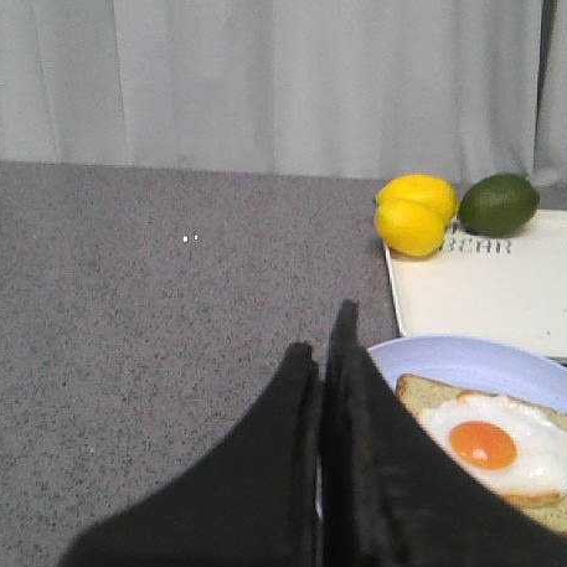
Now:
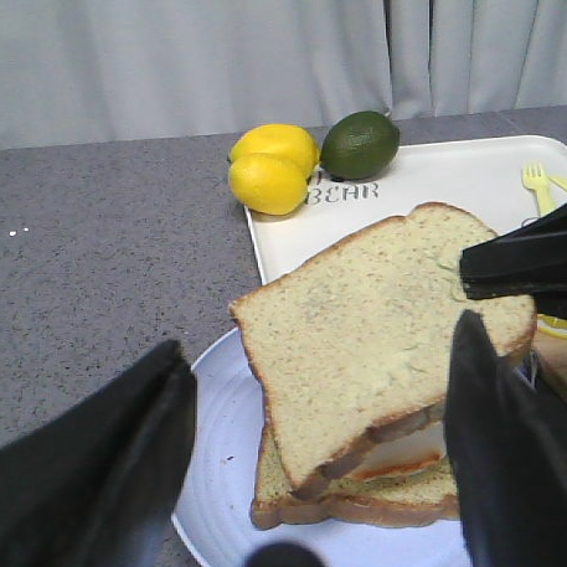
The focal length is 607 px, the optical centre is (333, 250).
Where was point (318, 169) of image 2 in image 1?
[454, 220]
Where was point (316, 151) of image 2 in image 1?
[456, 204]
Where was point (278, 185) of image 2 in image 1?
[419, 229]
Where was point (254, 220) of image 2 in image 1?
[392, 257]
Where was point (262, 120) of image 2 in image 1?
[405, 170]
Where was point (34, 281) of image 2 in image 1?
[200, 280]
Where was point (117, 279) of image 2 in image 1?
[268, 290]
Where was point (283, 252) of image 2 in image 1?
[416, 290]
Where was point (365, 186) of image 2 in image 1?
[498, 242]
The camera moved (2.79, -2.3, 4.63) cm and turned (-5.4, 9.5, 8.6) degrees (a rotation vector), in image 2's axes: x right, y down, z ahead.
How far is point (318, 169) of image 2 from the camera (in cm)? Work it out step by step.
In image 1: (454, 220)
Lens distortion: small
With the camera's turn undone = (454, 220) rotated by (5.4, -9.5, -8.6) degrees = (343, 153)
Shift in x = 343 − 318 = 25 px
Pixels from centre = 343 − 333 = 10 px
Depth = (focal length × move right − pixels from centre × move ahead) ÷ shift = (607 × 2.79 − 10 × 4.63) ÷ 25 = (1693.53 − 46.3) ÷ 25 = 1647.23 ÷ 25 = 65.9 cm
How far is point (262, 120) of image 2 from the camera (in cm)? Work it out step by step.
In image 1: (405, 170)
Lens distortion: small
With the camera's turn undone = (405, 170) rotated by (5.4, -9.5, -8.6) degrees = (287, 109)
Shift in x = 287 − 262 = 25 px
Pixels from centre = 287 − 333 = -46 px
Depth = (focal length × move right − pixels from centre × move ahead) ÷ shift = (607 × 2.79 − (-46) × 4.63) ÷ 25 = (1693.53 − (-212.98)) ÷ 25 = 1906.51 ÷ 25 = 76.3 cm
